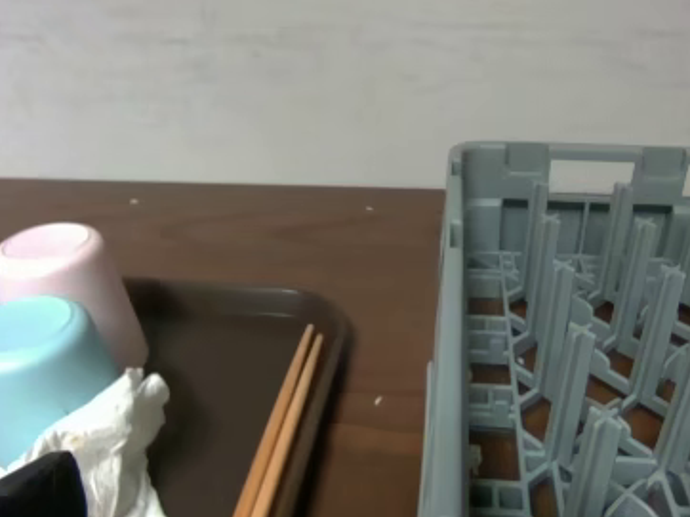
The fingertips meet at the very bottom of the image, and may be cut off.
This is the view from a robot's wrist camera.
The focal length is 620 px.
Looking down the gripper's axis, how far ahead of the tips is the light-blue cup near x=29, y=357? Roughly is fine. Reply in plain English.
The forward distance from the fingertips along the approach axis to the light-blue cup near x=29, y=357 is 14 cm.
The light-blue cup near x=29, y=357: left or right of the hand? Reply in plain English.
From the hand's current position, the light-blue cup near x=29, y=357 is to the left.
